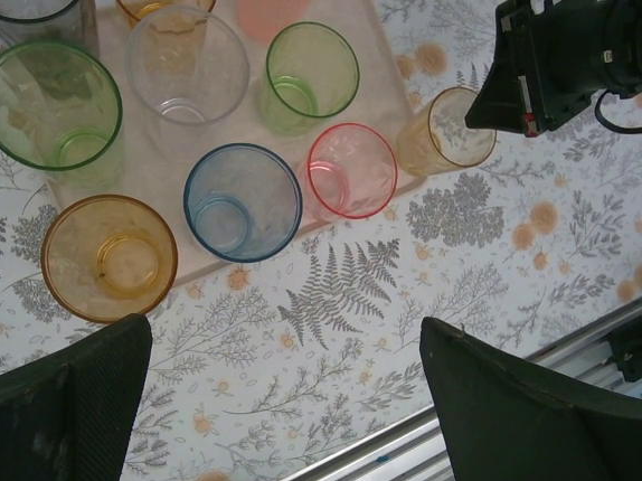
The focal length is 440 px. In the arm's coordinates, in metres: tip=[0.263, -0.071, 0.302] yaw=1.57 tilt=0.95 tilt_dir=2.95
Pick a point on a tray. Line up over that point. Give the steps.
Tray: pixel (153, 179)
Where the gripper would land: (213, 306)
Gap right in the image ~ -0.059 m
Gap up in the image ~ 0.122 m
Image right, in the arm's axes = (cos(yaw), sin(yaw)) = (cos(1.57), sin(1.57)) = (0.001, 1.000)
Image up, in the arm's axes = (-sin(yaw), cos(yaw)) = (-1.000, 0.001)
Move = gap right * image right + gap up * image up = -0.059 * (0.001, 1.000) + 0.122 * (-1.000, 0.001) = (-0.122, -0.059) m
Target = tip + move = (0.263, -0.071) + (-0.122, -0.059) = (0.141, -0.130) m
Distance to move = sqrt((-0.122)**2 + (-0.059)**2) = 0.136 m
Lined up before the move (within 0.02 m)? 0.136 >= 0.02, so no
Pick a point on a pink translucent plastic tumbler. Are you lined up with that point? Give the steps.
Pink translucent plastic tumbler: pixel (347, 173)
Where the gripper would land: (213, 306)
Gap right in the image ~ 0.136 m
Gap up in the image ~ 0.136 m
Image right, in the arm's axes = (cos(yaw), sin(yaw)) = (cos(1.57), sin(1.57)) = (0.001, 1.000)
Image up, in the arm's axes = (-sin(yaw), cos(yaw)) = (-1.000, 0.001)
Move = gap right * image right + gap up * image up = 0.136 * (0.001, 1.000) + 0.136 * (-1.000, 0.001) = (-0.136, 0.136) m
Target = tip + move = (0.263, -0.071) + (-0.136, 0.136) = (0.127, 0.065) m
Distance to move = sqrt((-0.136)**2 + 0.136**2) = 0.192 m
Lined up (within 0.02 m)? 0.192 >= 0.02, so no
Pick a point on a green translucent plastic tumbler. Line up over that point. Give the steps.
Green translucent plastic tumbler: pixel (310, 81)
Where the gripper would land: (213, 306)
Gap right in the image ~ 0.096 m
Gap up in the image ~ 0.230 m
Image right, in the arm's axes = (cos(yaw), sin(yaw)) = (cos(1.57), sin(1.57)) = (0.001, 1.000)
Image up, in the arm's axes = (-sin(yaw), cos(yaw)) = (-1.000, 0.001)
Move = gap right * image right + gap up * image up = 0.096 * (0.001, 1.000) + 0.230 * (-1.000, 0.001) = (-0.230, 0.096) m
Target = tip + move = (0.263, -0.071) + (-0.230, 0.096) = (0.033, 0.025) m
Distance to move = sqrt((-0.230)**2 + 0.096**2) = 0.249 m
Lined up before the move (within 0.02 m)? 0.249 >= 0.02, so no
